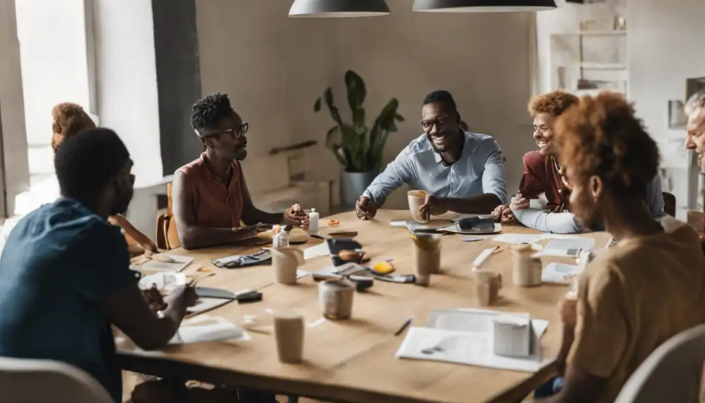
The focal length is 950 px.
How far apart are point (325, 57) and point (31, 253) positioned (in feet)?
15.5

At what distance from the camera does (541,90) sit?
7.43 metres

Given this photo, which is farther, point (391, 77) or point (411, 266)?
point (391, 77)

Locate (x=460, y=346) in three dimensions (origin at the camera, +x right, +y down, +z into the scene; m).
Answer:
(0.25, 0.34, 2.20)

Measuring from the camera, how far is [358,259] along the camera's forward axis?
314 cm

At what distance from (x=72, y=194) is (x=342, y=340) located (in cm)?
74

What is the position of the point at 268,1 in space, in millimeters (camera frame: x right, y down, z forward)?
(-532, -1265, 6024)

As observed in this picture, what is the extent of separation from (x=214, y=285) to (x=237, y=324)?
45 centimetres

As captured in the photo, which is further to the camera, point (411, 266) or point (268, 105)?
point (268, 105)

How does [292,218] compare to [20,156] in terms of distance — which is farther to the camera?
[20,156]

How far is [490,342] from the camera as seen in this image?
87.8 inches

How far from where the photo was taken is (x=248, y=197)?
13.3ft

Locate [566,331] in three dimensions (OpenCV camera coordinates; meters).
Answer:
(0.47, 0.29, 2.07)

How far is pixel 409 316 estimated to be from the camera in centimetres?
248

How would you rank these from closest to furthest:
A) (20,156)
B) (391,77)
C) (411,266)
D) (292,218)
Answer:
(411,266) < (292,218) < (20,156) < (391,77)

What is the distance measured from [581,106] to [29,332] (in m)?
1.32

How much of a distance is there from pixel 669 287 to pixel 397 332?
2.29 ft

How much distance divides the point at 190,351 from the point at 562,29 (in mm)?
5911

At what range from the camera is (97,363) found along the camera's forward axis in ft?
7.20

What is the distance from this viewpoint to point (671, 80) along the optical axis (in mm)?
6679

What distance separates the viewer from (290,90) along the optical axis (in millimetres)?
6329

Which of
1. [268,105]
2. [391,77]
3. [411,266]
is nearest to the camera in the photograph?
[411,266]

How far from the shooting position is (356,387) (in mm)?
1965
